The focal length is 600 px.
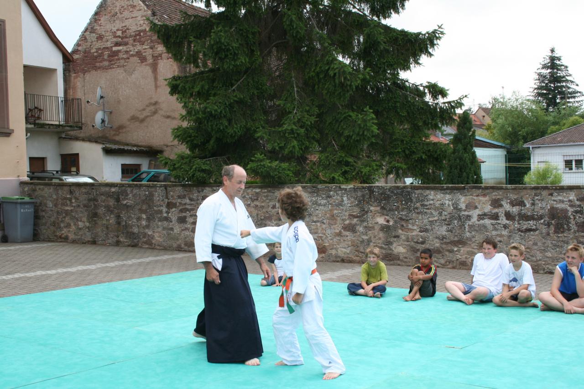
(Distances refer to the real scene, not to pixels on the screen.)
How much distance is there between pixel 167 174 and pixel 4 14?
7.22 meters

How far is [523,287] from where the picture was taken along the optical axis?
7793 millimetres

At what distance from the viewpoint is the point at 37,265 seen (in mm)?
12383

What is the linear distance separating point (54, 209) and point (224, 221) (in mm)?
12666

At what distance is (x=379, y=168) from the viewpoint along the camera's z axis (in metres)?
14.0

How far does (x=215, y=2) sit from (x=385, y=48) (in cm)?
423

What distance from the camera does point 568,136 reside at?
141 feet

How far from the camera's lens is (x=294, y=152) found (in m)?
13.8

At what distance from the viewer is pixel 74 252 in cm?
1437

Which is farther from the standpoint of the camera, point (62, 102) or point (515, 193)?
point (62, 102)

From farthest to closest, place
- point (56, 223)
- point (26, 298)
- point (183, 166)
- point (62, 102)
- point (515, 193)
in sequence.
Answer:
point (62, 102) → point (56, 223) → point (183, 166) → point (515, 193) → point (26, 298)

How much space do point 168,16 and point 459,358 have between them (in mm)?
24891

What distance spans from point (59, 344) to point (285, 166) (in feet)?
24.8

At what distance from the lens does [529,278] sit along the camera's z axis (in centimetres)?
785

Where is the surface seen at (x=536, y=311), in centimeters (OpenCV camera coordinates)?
(310, 148, 766)

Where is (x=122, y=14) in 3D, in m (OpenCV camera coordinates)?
(-7.84, -8.36, 28.00)

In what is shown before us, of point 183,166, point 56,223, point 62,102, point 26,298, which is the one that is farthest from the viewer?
point 62,102

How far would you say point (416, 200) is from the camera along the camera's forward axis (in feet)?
37.9

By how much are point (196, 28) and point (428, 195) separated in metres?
7.54

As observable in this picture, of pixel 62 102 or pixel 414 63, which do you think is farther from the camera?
pixel 62 102

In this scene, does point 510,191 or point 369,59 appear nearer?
point 510,191

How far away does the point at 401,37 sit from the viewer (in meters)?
14.8

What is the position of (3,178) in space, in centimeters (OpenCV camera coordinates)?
(-814, -44, 1706)
